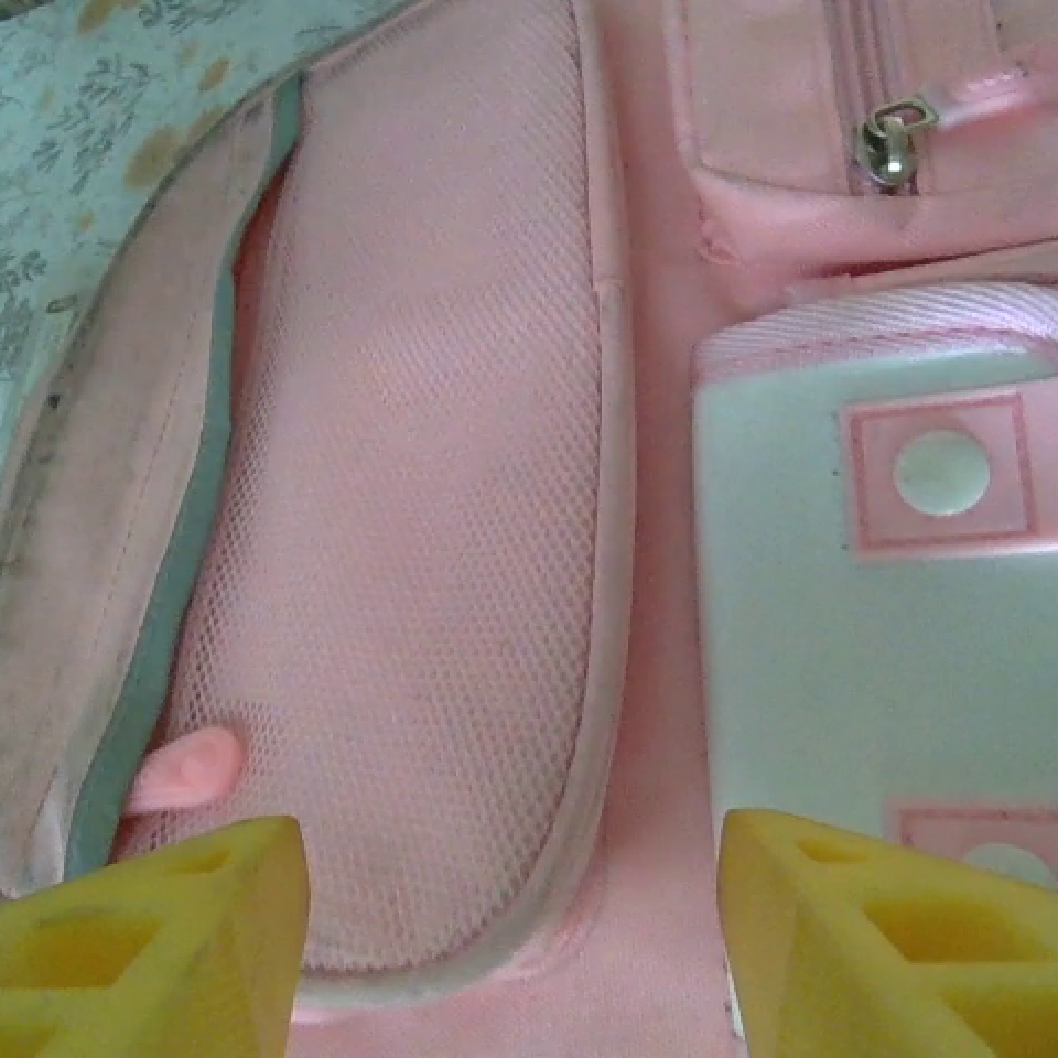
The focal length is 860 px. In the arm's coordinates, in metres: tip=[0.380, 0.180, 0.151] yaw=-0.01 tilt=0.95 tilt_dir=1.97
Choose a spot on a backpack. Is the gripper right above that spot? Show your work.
Backpack: pixel (433, 441)
Going straight down, the gripper lands at: (621, 863)
Error right in the image ≈ -0.032 m
Error up in the image ≈ 0.076 m
Image right, in the arm's axes = (cos(yaw), sin(yaw)) = (cos(-0.01), sin(-0.01)) = (1.000, -0.010)
Image up, in the arm's axes = (-sin(yaw), cos(yaw)) = (0.010, 1.000)
Move = error right × image right + error up × image up = -0.032 × (1.000, -0.010) + 0.076 × (0.010, 1.000) = (-0.031, 0.076) m
New position = tip + move = (0.380, 0.180) + (-0.031, 0.076) = (0.349, 0.256) m
Length of the move = √((-0.031)² + 0.076²) = 0.082 m
Lined up (within 0.02 m)? 0.082 ≥ 0.02, so no
